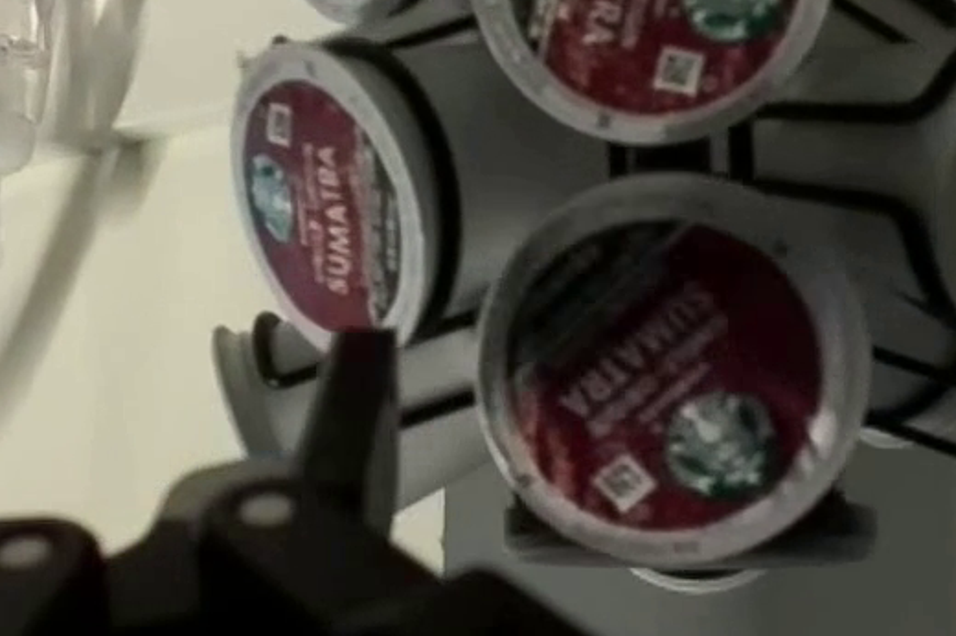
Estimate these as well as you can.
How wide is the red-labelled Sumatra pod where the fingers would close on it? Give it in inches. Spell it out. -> two inches
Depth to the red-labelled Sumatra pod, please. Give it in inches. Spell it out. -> seven inches
